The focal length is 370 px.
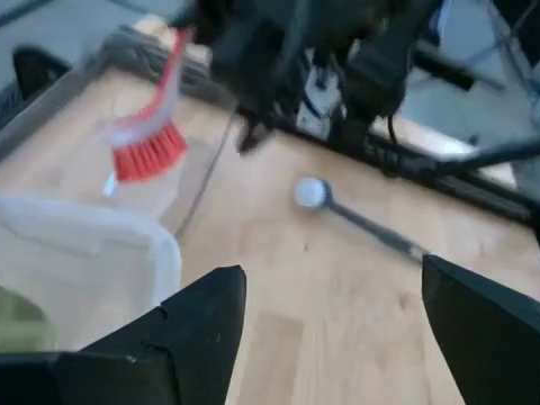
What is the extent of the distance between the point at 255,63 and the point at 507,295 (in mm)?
225

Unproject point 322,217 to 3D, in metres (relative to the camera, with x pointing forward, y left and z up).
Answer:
(0.466, -0.068, -0.020)

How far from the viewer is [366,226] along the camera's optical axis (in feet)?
1.514

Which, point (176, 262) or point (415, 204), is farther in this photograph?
point (415, 204)

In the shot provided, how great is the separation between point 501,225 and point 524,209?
6.6 cm

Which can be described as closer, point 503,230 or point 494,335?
point 494,335

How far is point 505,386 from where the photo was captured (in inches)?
2.59

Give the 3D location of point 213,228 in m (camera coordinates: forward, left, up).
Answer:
(0.411, 0.062, -0.029)

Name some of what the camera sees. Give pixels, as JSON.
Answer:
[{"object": "red brush", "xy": [147, 144]}]

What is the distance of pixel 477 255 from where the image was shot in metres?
0.501

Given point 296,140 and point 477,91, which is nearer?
point 296,140

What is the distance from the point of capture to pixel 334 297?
396mm

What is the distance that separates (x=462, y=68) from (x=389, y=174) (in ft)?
1.389

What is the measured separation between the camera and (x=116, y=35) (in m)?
0.553

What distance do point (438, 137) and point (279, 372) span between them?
535 mm

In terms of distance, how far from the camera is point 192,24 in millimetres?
311

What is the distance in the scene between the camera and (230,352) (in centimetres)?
8.9

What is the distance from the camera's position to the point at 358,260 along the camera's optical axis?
437mm
